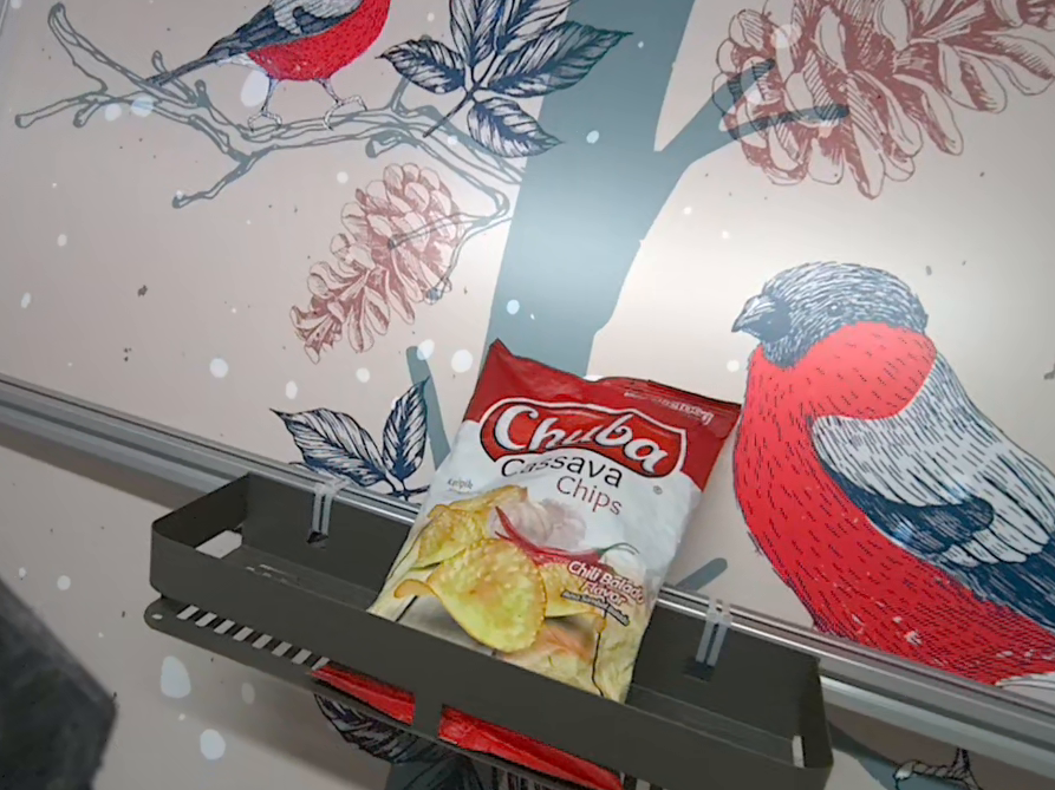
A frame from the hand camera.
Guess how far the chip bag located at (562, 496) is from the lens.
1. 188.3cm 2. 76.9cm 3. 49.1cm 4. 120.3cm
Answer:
3
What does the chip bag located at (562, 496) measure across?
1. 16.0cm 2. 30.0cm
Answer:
1
